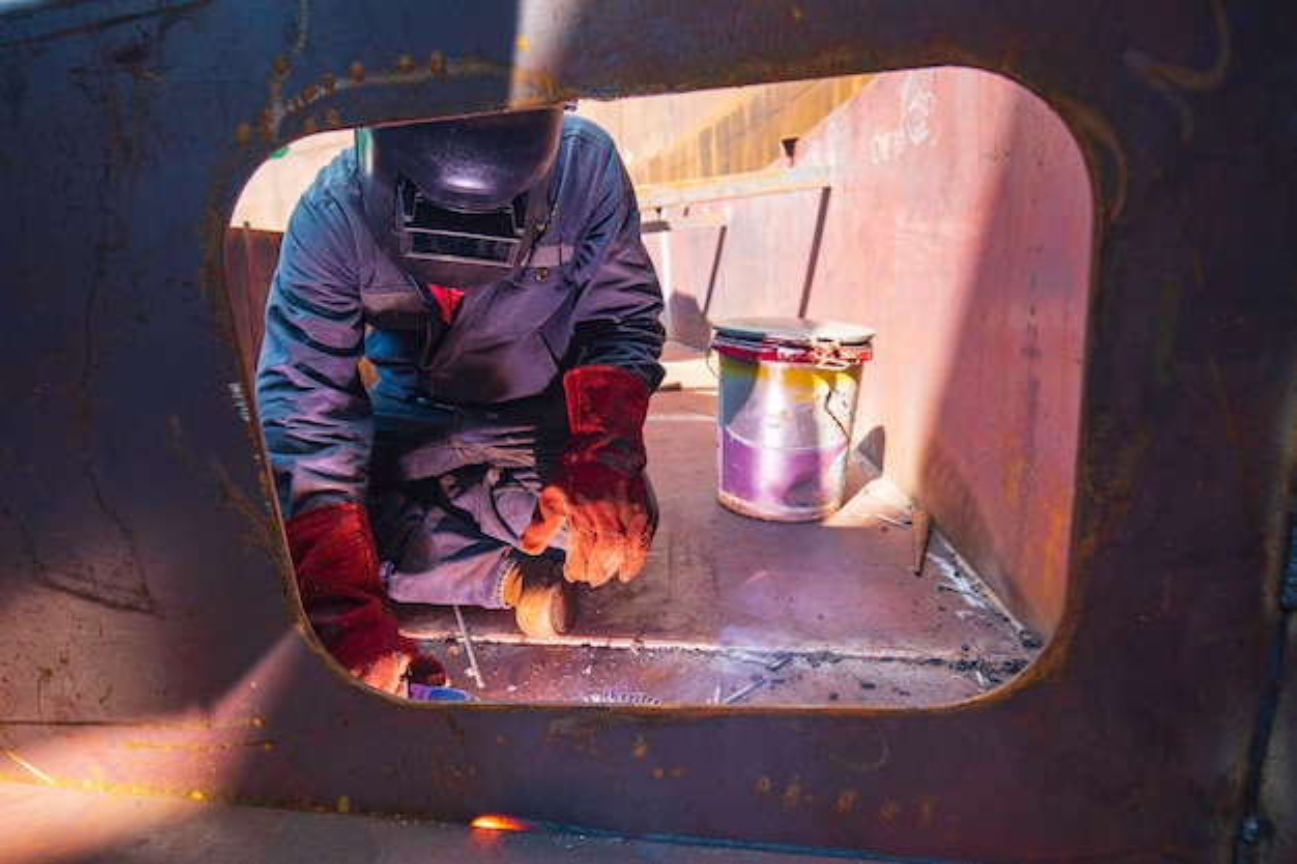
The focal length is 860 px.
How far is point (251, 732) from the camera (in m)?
0.695
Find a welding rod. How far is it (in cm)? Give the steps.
Position in the image: (469, 651)
Edge pixels: (456, 608), (481, 688)
Size in pixels = sqrt((481 - 456)^2 + (688 - 608)^2) = 84 px
Actual size: about 12.5 cm
Distance = focal length * actual size / size in pixels = 860 * 12.5 / 84 = 128.0 cm
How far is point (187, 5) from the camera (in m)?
0.581
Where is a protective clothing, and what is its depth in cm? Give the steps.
Position in the image: (448, 371)
Edge pixels: (291, 516), (622, 168)
Size in pixels = sqrt((622 - 291)^2 + (516 - 168)^2) = 480 px
Actual size: about 77.7 cm
Distance = focal length * actual size / size in pixels = 860 * 77.7 / 480 = 139.2 cm
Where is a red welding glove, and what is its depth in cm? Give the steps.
Position in the image: (599, 479)
Edge pixels: (591, 585), (610, 367)
Size in pixels = sqrt((610 - 591)^2 + (585 - 367)^2) = 219 px
Actual size: about 30.3 cm
Distance = focal length * actual size / size in pixels = 860 * 30.3 / 219 = 119.0 cm
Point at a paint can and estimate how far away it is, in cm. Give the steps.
Position in the image: (786, 413)
Edge pixels: (775, 521), (796, 318)
Size in pixels = sqrt((796 - 775)^2 + (521 - 318)^2) = 204 px
Actual size: about 42.6 cm
Distance = focal length * actual size / size in pixels = 860 * 42.6 / 204 = 179.6 cm
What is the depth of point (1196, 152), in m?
0.537
